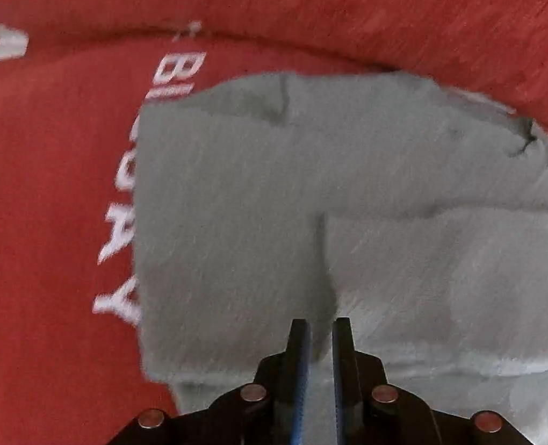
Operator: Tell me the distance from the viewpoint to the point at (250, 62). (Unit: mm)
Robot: around 267 millimeters
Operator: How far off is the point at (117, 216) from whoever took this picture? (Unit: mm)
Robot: around 220 millimeters
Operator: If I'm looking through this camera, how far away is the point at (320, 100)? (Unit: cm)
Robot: around 24.6 centimeters
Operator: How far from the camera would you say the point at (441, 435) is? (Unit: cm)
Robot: around 5.6 centimeters
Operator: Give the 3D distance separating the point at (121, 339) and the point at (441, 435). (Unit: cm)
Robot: around 20.2 centimeters
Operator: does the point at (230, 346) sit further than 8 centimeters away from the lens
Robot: yep
